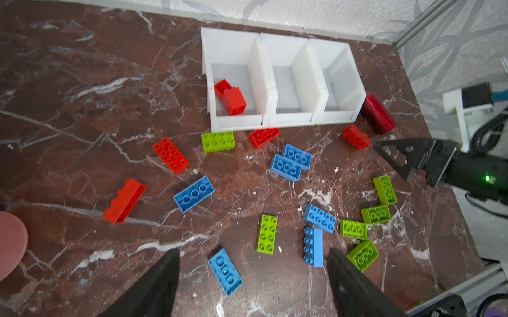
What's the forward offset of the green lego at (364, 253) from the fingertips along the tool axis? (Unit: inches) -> Still 7.3 inches.
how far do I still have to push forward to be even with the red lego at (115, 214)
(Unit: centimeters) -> 14.6 centimeters more.
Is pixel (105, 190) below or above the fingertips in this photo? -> Pixel (105, 190) appears above the fingertips in the photo.
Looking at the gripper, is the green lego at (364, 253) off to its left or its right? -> Right, I think.
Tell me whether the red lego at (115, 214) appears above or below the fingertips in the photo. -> The red lego at (115, 214) appears above the fingertips in the photo.
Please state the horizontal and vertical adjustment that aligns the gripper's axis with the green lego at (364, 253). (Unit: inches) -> Move the gripper 9.3 inches to the right and 9.8 inches down.
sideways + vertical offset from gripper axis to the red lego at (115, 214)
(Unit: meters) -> In the gripper's frame, pointing the fingers straight at the red lego at (115, 214) calls for a shift of 0.205 meters to the left and 0.104 meters down.
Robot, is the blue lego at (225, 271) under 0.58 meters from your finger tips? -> yep
